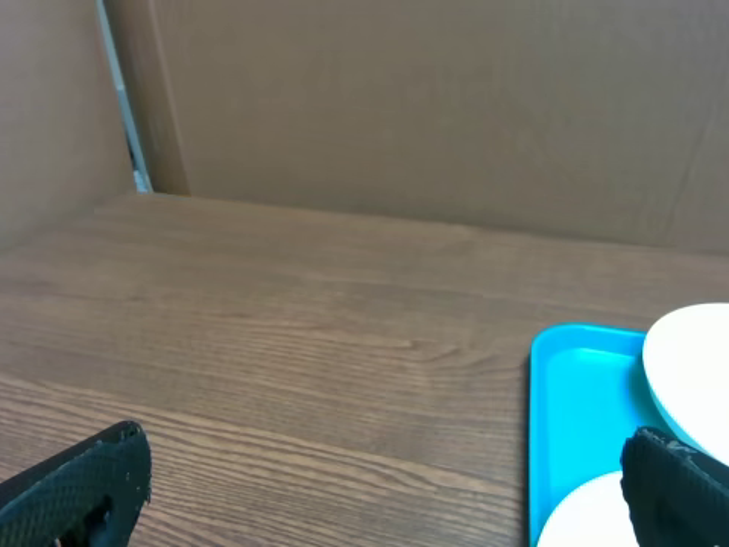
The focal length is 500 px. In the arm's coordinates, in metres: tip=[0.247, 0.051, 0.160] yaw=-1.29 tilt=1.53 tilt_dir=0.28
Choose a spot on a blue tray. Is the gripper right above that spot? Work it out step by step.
Blue tray: pixel (593, 404)
Going straight down, the gripper lands: below the image
Offset right in the image ≈ 0.148 m
Offset up in the image ≈ 0.189 m
Image right, in the arm's axes = (cos(yaw), sin(yaw)) = (cos(-1.29), sin(-1.29)) = (0.277, -0.961)
Image up, in the arm's axes = (-sin(yaw), cos(yaw)) = (0.961, 0.277)
Move = offset right × image right + offset up × image up = 0.148 × (0.277, -0.961) + 0.189 × (0.961, 0.277) = (0.223, -0.090) m
Goal = tip + move = (0.247, 0.051) + (0.223, -0.090) = (0.470, -0.039) m
Length of the move = √(0.223² + (-0.090)²) = 0.240 m
Lined up (within 0.02 m)? 0.240 ≥ 0.02, so no
